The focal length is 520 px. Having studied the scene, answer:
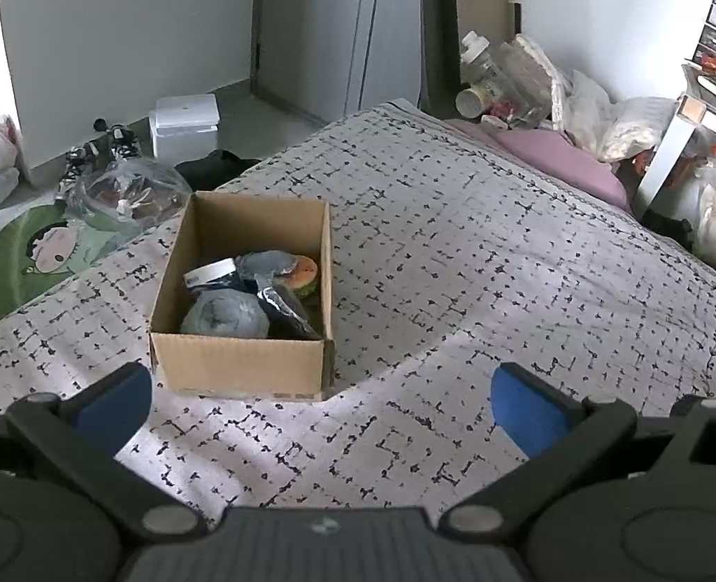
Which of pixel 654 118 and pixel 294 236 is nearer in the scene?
pixel 294 236

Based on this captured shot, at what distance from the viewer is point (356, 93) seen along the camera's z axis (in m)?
1.574

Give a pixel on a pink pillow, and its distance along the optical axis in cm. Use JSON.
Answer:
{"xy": [553, 157], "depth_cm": 85.6}

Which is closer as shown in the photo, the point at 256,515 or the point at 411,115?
the point at 256,515

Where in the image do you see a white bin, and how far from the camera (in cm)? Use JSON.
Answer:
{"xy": [184, 122], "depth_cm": 140.1}

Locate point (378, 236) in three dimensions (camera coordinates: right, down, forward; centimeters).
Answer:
(2.6, -7.0, 66.1)

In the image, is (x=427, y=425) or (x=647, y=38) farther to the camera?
(x=647, y=38)

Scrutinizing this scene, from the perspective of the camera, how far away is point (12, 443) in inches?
2.96

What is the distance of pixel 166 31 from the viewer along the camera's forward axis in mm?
1382

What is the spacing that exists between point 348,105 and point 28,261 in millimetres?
1088

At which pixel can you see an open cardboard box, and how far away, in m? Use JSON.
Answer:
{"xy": [245, 364], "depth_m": 0.426}

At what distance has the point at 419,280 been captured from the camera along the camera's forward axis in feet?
2.017

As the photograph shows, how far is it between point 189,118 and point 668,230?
1337mm

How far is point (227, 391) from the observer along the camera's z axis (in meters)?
0.458

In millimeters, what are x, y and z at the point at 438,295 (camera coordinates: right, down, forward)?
(94, 6, 600)

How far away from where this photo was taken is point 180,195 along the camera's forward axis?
4.228 ft

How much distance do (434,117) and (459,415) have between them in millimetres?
593

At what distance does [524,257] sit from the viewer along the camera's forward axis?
661 mm

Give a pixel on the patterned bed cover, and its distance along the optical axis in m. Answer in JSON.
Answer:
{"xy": [504, 279], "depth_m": 0.630}

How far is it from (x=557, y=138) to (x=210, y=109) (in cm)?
104.0

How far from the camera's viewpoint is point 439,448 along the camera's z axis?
454 millimetres
